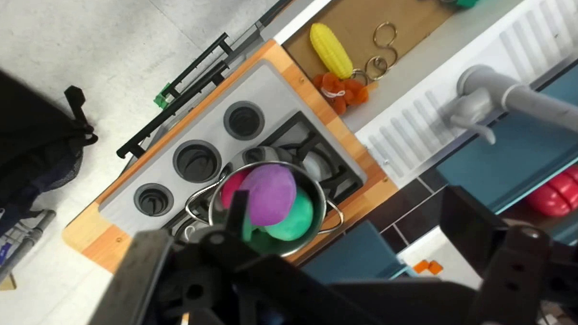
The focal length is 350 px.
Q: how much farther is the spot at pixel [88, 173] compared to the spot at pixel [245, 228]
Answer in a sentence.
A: Depth difference is 81.9 cm.
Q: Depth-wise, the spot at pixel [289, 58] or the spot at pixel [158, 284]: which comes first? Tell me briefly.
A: Closer: the spot at pixel [158, 284]
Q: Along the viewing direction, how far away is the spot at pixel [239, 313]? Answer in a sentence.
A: The camera is 9.8 cm from the spot at pixel [239, 313].
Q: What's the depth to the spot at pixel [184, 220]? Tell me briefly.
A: 43.8 cm or so.
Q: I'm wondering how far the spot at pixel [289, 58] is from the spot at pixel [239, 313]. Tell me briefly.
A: Somewhere around 33.6 cm.
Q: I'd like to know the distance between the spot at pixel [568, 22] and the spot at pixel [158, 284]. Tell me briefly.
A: Close to 52.0 cm.
